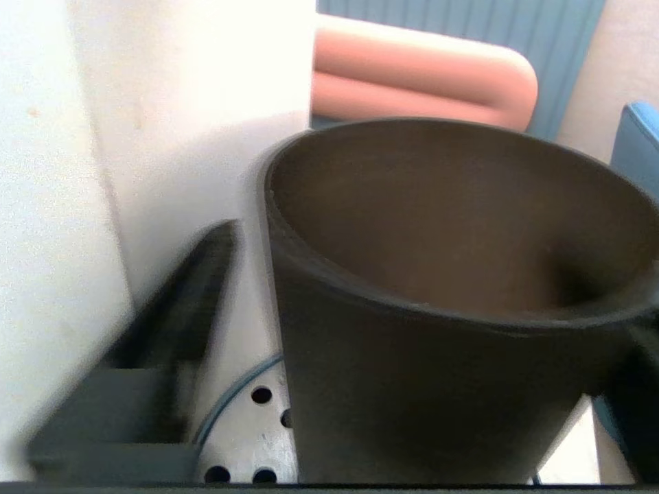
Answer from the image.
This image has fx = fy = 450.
[INFO] point x=1, y=368 camera distance: 10.0 centimeters
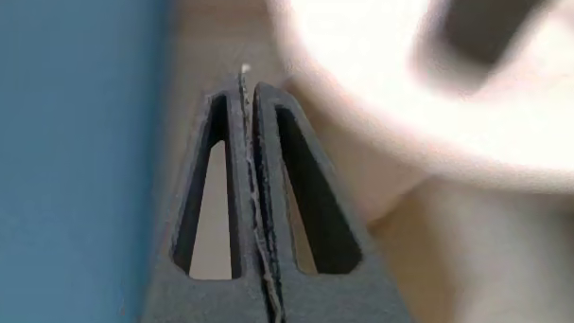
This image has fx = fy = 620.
[INFO] point x=65, y=80 camera distance: 77.5 centimeters
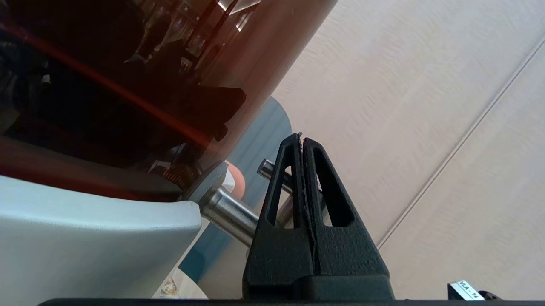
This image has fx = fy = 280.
[INFO] point x=437, y=217 camera distance: 92.1 centimeters
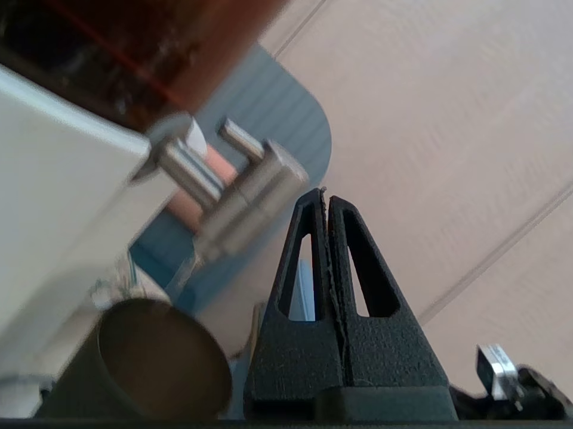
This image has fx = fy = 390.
[INFO] point x=326, y=60 camera distance: 87.9 centimeters
